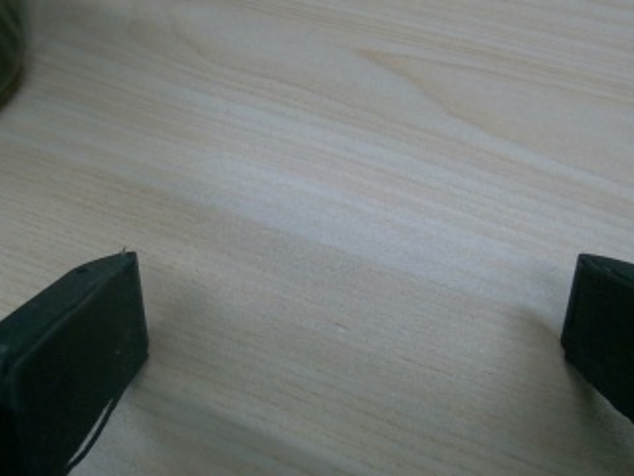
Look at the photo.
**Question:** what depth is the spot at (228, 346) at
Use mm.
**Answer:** 99mm.

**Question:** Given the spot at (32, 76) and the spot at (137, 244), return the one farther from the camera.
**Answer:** The spot at (32, 76).

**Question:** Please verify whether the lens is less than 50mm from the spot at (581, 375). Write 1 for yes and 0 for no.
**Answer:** 0

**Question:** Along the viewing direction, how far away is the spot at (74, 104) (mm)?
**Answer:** 132mm.

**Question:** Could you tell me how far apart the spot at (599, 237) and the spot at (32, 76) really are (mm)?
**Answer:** 175mm.

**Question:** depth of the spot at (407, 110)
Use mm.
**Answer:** 131mm.

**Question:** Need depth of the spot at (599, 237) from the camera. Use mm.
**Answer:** 112mm.

